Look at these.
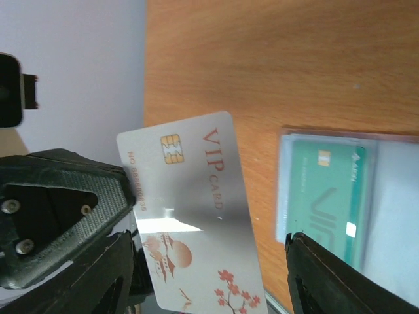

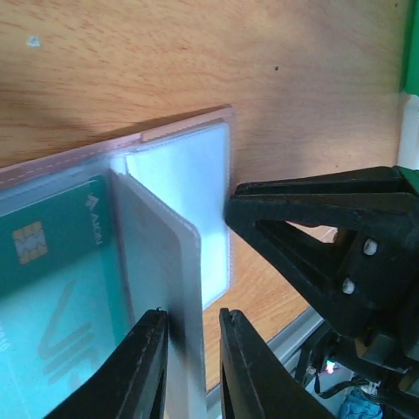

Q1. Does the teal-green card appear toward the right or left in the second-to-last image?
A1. right

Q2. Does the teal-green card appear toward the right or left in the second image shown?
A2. left

